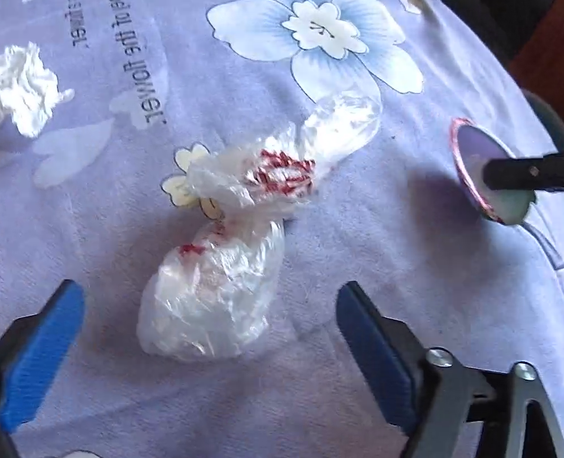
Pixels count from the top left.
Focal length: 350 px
The range from the camera to the spot at pixel column 415, row 312 is 17cm.
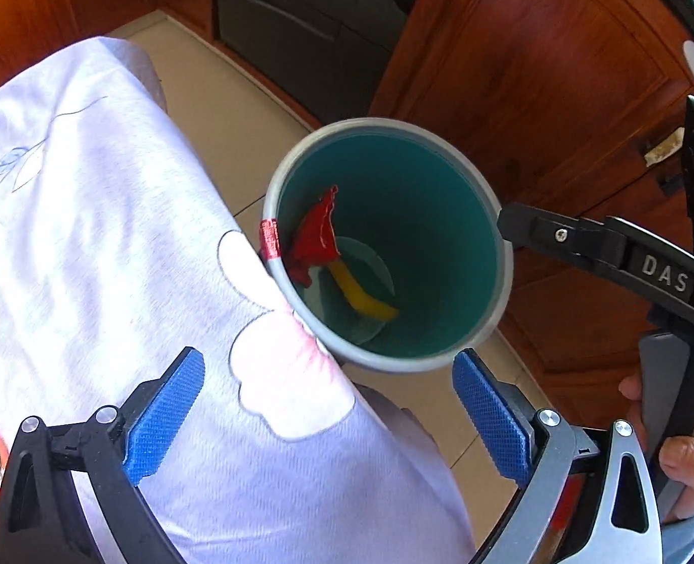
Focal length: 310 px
The range from the camera to the spot at pixel column 431, row 32 is 31cm.
